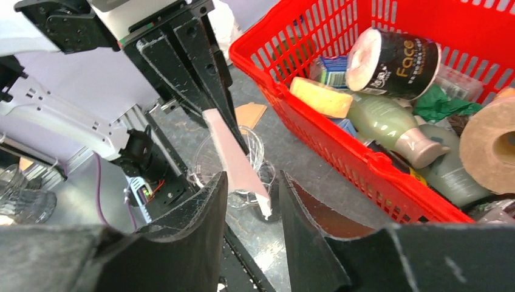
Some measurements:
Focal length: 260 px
How far away is the filter at pixel (234, 159) from the hand's fingertips? Round it.
Around 3 inches to the filter at pixel (234, 159).
Along the tool's pointing axis, how far past the tip is the dripper at pixel (260, 146)? Round it.
Roughly 6 inches.
